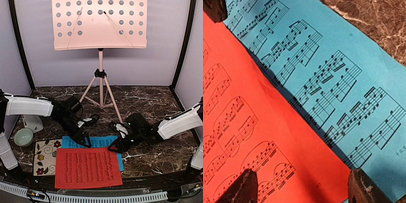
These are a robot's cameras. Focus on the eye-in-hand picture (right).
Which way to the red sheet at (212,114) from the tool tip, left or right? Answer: left
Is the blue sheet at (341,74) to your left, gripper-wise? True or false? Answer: False.
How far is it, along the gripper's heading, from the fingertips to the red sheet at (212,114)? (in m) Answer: 0.07
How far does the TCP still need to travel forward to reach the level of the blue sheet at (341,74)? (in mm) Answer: 55
